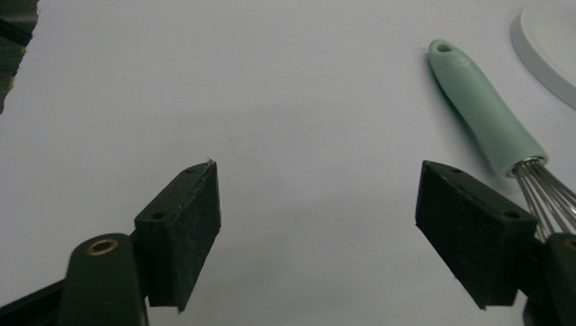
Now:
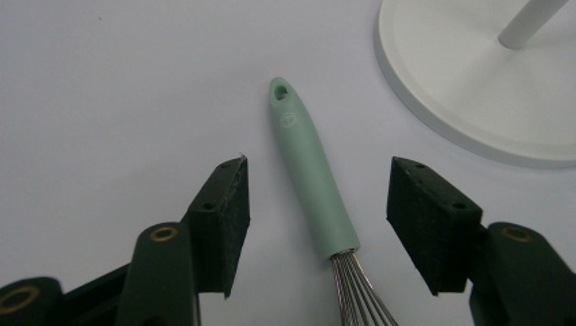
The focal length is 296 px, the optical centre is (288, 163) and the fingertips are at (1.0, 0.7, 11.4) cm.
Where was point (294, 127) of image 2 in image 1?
[465, 67]
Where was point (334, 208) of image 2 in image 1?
[512, 126]
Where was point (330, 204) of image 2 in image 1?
[507, 123]
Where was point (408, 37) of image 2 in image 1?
[548, 37]
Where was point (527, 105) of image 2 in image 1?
out of view
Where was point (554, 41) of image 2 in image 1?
out of view
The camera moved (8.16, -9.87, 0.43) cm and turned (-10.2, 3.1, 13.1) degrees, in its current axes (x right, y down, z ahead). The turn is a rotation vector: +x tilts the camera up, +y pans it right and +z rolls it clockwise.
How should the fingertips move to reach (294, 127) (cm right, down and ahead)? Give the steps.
In image 1: (465, 67)
Lens distortion: small
With the camera's turn undone = (465, 67) rotated by (10.2, -3.1, -13.1) degrees = (425, -31)
Parallax in y = -31 - 127 = -158 px
Pixels from centre = -31 - 163 = -194 px
Depth = (focal length × move down - pixels from centre × move ahead) / parallax = (296 × (-9.87) - (-194) × 0.43) / (-158) = (-2921.52 - (-83.42)) / (-158) = -2838.1 / (-158) = 18.0 cm
Right of the camera = (x - centre x) × depth / focal length = (294 - 288) × 18.0 / 296 = 0.4 cm
Down from the camera = (y - centre y) × depth / focal length = (127 - 163) × 18.0 / 296 = -2.2 cm
Offset = (right, down, depth) - fingertips = (0.4, -2.2, 18.0) - (1.0, 0.7, 11.4) = (-0.6, -2.9, 6.6) cm
Would closing now pinch that exact spot? no
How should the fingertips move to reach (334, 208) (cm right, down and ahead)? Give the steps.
In image 1: (512, 126)
Lens distortion: small
With the camera's turn undone = (512, 126) rotated by (10.2, -3.1, -13.1) degrees = (479, 24)
Parallax in y = 24 - 208 = -184 px
Pixels from centre = 24 - 163 = -139 px
Depth = (focal length × move down - pixels from centre × move ahead) / parallax = (296 × (-9.87) - (-139) × 0.43) / (-184) = (-2921.52 - (-59.77)) / (-184) = -2861.75 / (-184) = 15.6 cm
Right of the camera = (x - centre x) × depth / focal length = (334 - 288) × 15.6 / 296 = 2.4 cm
Down from the camera = (y - centre y) × depth / focal length = (208 - 163) × 15.6 / 296 = 2.4 cm
Offset = (right, down, depth) - fingertips = (2.4, 2.4, 15.6) - (1.0, 0.7, 11.4) = (1.4, 1.7, 4.2) cm
Would closing now pinch that exact spot? no
